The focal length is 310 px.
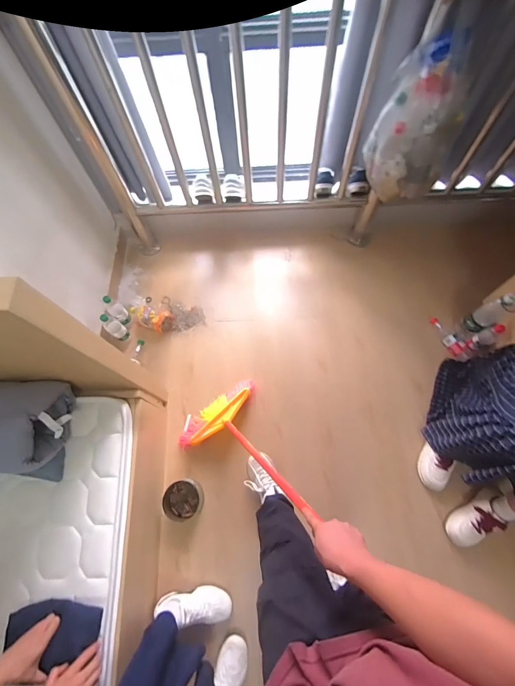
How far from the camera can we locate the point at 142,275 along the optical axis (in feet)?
6.03

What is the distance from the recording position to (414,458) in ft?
4.58

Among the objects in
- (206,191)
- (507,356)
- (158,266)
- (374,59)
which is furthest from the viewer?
(158,266)

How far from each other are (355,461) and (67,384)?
1196 mm

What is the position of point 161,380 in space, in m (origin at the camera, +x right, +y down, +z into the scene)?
(-0.467, 0.181, 1.514)

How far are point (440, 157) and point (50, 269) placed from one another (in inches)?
59.00

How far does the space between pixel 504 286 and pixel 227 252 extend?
4.929 ft

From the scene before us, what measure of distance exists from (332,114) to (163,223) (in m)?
1.04

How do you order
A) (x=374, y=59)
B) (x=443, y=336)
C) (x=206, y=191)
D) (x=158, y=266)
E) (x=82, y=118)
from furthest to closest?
(x=158, y=266), (x=443, y=336), (x=206, y=191), (x=82, y=118), (x=374, y=59)

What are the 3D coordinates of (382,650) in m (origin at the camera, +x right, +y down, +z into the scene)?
(0.142, 0.347, 0.351)

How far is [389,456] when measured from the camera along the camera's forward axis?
1408mm

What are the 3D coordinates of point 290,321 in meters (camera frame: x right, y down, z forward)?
(0.176, -0.113, 1.665)

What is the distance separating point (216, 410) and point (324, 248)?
124.7cm

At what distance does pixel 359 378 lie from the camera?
1.58m

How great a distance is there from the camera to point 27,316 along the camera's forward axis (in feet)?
1.98

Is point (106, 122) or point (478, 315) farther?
point (478, 315)

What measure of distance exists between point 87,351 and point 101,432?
1.292 ft

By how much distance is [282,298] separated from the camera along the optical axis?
1733 millimetres

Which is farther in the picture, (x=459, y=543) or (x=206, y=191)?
(x=206, y=191)

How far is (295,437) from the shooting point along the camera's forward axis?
1439mm

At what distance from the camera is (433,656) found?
324 mm

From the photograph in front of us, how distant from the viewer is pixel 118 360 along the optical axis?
0.99 m

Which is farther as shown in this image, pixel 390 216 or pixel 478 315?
pixel 390 216
